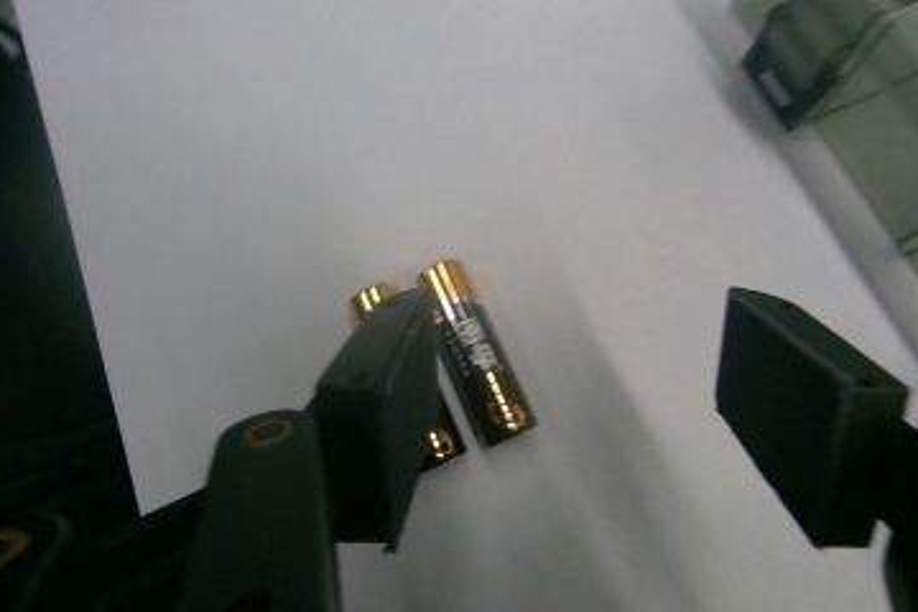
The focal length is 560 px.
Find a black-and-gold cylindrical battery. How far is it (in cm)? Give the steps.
Pixel: (480, 373)
Endpoints: (432, 266), (510, 437)
Size in the image = sqrt((510 - 432)^2 + (437 - 266)^2) = 188 px
True size: about 5.0 cm
Distance from the camera = focal length * true size / size in the image = 560 * 5.0 / 188 = 14.9 cm
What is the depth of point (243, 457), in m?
0.063
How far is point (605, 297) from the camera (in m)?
0.158
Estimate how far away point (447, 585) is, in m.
0.137
